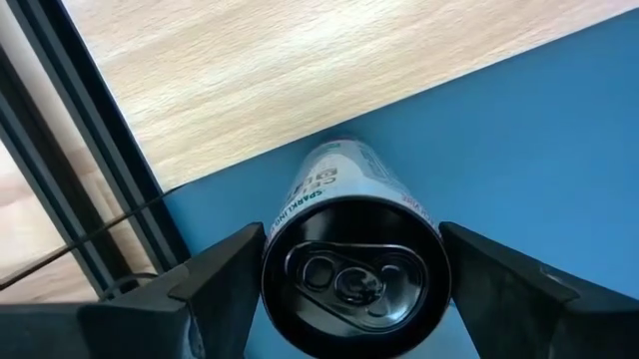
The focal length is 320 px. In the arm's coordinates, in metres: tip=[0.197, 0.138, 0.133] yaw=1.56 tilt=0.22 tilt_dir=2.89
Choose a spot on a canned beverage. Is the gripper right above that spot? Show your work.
Canned beverage: pixel (355, 268)
Spot straight below the gripper: (352, 239)
Gap right in the picture ≈ -0.002 m
Gap up in the picture ≈ -0.002 m
Picture right, in the arm's axes = (cos(yaw), sin(yaw)) = (cos(1.56), sin(1.56)) = (0.011, 1.000)
Picture up, in the arm's axes = (-sin(yaw), cos(yaw)) = (-1.000, 0.011)
Move = gap right × picture right + gap up × picture up = -0.002 × (0.011, 1.000) + (-0.002) × (-1.000, 0.011) = (0.002, -0.002) m
Goal = tip + move = (0.197, 0.138) + (0.002, -0.002) = (0.199, 0.136) m
Length of the move = √(0.002² + (-0.002)²) = 0.003 m
Lined up (within 0.02 m)? 0.003 < 0.02, so yes
